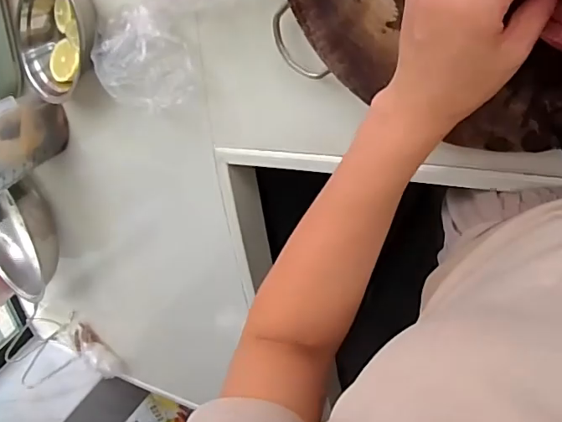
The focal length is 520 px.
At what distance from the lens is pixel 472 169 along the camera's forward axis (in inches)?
16.35

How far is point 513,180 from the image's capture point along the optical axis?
387 millimetres

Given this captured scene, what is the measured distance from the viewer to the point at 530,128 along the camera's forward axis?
1.058 feet

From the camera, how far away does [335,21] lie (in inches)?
14.19

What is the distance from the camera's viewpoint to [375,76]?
367mm

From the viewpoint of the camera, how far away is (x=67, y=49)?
1.873 ft

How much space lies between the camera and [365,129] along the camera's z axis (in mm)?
319
